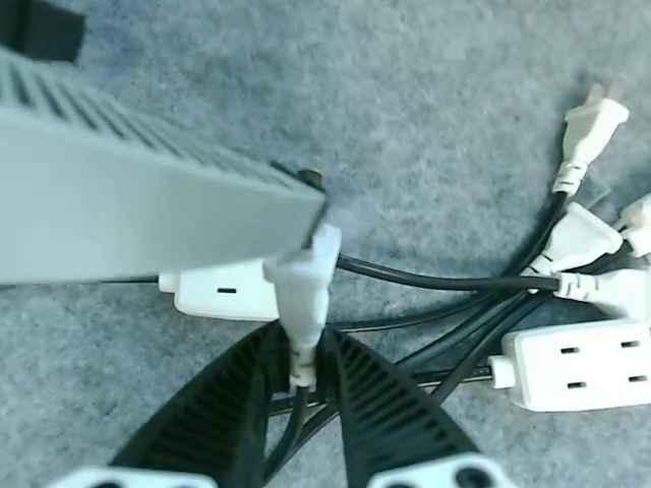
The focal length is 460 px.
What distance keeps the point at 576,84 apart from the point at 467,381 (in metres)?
0.14

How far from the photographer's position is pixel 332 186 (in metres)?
0.20

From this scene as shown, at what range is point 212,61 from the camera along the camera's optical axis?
0.21m

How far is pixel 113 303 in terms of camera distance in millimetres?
181

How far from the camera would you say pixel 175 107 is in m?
0.20

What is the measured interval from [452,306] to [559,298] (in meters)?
0.04

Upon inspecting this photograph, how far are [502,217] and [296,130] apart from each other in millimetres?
97

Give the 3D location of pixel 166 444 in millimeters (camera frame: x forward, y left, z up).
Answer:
(82, 30, -35)

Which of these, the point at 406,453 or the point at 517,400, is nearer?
the point at 406,453

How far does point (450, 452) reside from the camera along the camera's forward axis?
0.08 metres

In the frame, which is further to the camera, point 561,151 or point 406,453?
point 561,151

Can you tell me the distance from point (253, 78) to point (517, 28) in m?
0.13

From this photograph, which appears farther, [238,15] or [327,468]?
[238,15]

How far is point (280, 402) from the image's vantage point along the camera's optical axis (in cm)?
17.2

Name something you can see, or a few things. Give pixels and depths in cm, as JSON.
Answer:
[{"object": "white two-prong plug", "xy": [304, 296], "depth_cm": 10.4}, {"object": "white outlet socket", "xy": [219, 292], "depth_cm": 16.6}]

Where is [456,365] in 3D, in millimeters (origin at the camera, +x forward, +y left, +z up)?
(176, -46, -46)

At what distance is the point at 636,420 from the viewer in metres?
0.18

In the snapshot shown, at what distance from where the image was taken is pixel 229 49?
8.18 inches
